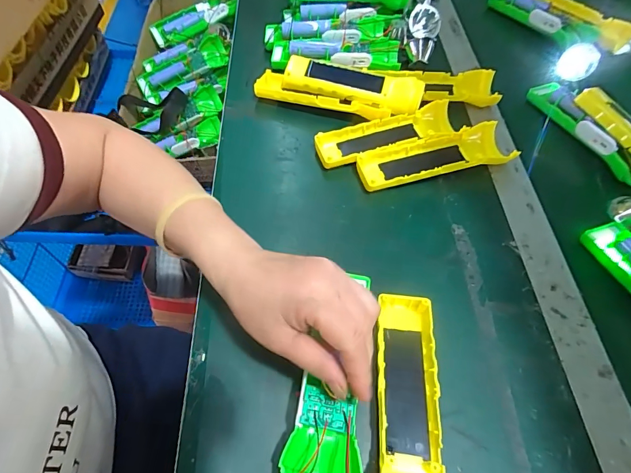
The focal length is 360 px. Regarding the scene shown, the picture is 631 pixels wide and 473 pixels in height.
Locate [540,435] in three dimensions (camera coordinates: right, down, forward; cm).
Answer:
(16.5, 14.8, 27.3)

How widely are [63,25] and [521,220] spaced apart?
748 mm

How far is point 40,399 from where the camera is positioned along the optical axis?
0.18 m

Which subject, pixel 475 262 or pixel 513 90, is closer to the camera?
pixel 475 262

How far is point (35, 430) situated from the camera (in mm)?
174

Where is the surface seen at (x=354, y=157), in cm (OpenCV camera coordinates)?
(4.1, -8.4, 39.7)

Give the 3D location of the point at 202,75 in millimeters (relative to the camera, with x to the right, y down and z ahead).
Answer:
(-206, -291, 661)

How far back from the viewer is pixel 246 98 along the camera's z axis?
1.527ft

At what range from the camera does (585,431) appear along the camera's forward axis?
0.913 ft

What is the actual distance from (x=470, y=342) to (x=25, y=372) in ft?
1.02

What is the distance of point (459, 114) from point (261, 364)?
0.40 meters

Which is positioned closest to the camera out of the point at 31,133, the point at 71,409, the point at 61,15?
the point at 71,409

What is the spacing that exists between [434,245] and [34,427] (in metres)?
0.33

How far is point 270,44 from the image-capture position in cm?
50.8

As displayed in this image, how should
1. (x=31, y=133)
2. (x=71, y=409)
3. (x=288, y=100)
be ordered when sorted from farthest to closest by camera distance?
(x=288, y=100), (x=31, y=133), (x=71, y=409)

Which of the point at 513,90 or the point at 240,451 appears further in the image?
the point at 513,90

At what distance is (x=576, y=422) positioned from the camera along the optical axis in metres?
0.28

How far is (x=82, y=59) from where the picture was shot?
2.232ft

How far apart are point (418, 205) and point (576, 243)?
158mm

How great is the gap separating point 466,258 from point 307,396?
0.20m

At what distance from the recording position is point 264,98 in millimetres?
461

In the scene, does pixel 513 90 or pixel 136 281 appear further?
pixel 136 281

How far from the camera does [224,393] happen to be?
267 mm
